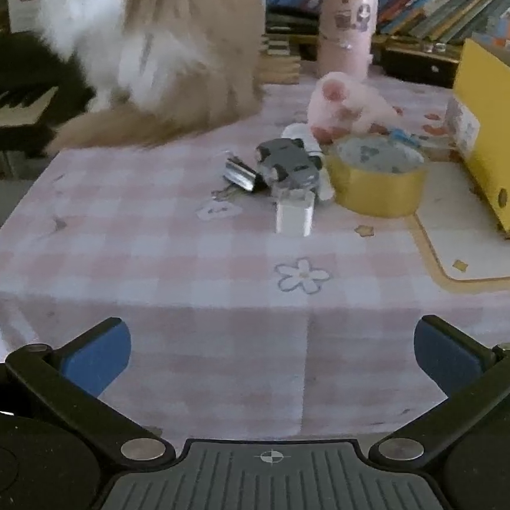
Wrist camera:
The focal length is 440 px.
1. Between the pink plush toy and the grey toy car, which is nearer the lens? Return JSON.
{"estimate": "grey toy car"}
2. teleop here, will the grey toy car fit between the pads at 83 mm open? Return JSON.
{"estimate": true}
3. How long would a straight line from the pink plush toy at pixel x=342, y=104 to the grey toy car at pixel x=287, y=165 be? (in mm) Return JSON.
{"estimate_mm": 123}
